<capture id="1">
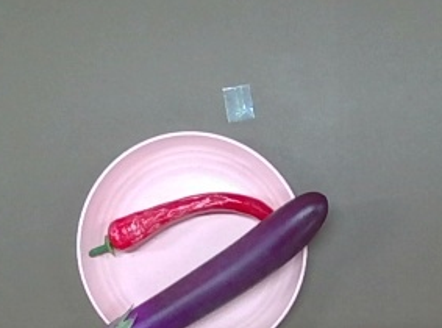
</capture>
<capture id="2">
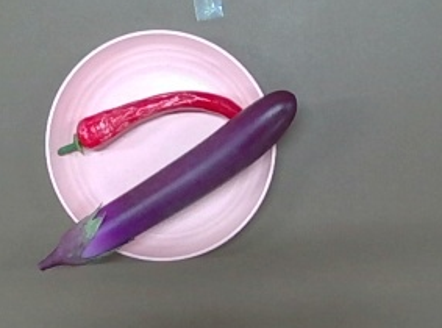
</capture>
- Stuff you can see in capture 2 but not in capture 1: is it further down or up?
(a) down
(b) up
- a
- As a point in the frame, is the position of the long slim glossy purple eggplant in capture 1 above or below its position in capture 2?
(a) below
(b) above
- a
